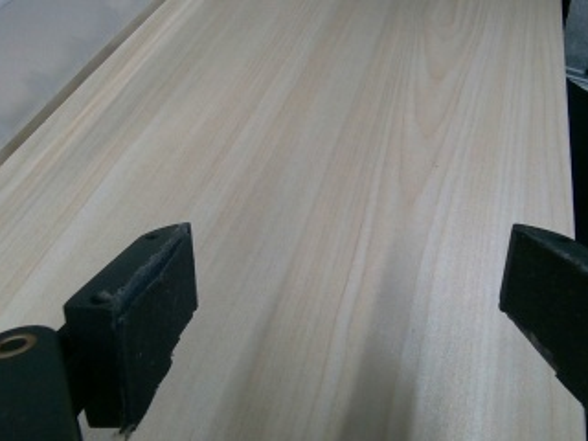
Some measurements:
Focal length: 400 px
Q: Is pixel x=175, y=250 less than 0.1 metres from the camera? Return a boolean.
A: true
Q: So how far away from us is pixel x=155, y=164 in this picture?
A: It's 168 millimetres away.
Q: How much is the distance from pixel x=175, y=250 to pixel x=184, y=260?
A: Best guess: 5 millimetres.
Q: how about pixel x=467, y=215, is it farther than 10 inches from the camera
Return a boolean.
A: false
